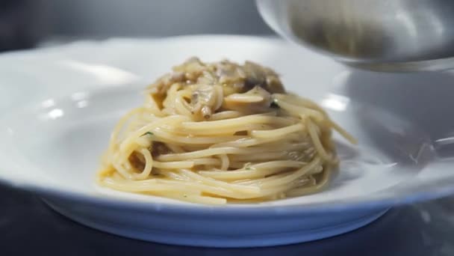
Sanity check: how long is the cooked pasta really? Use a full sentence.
From one end to the other, the cooked pasta is roughly 105 mm.
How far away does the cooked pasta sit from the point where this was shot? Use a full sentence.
The depth of the cooked pasta is 444 mm.
